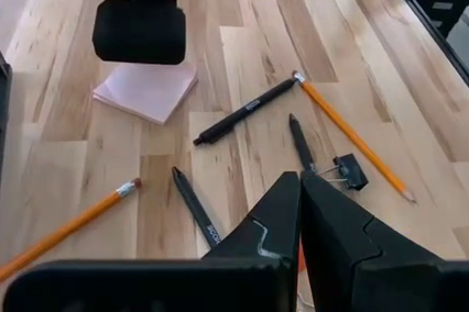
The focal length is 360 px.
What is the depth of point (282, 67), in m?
0.421
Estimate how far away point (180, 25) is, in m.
0.257
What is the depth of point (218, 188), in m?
0.305
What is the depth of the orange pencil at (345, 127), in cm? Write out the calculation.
Real size ≈ 18.9 cm
Opposite edges: (293, 72), (415, 202)
Size in the image = √((415 − 293)² + (202 − 72)²) = 178 px
Distance = focal length × real size ÷ size in the image = 360 × 18.9 ÷ 178 = 38.2 cm
